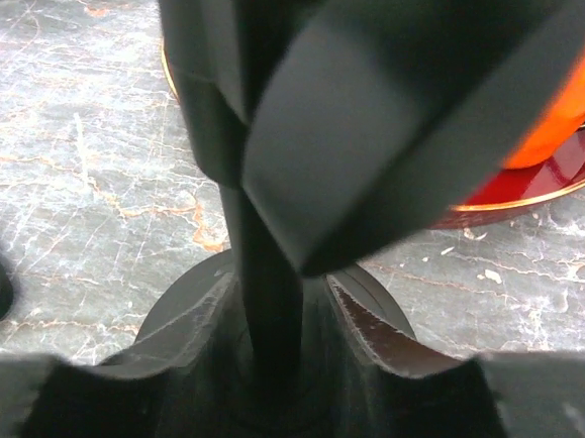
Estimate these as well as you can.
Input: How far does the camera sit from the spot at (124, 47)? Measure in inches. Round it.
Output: About 12in.
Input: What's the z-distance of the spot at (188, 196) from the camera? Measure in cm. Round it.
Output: About 21cm.
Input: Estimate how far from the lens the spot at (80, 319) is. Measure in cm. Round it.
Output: About 16cm.
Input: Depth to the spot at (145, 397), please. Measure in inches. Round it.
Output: About 2in.
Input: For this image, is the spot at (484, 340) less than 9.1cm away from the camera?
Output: Nope.
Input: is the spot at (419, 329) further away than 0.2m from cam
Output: Nope.
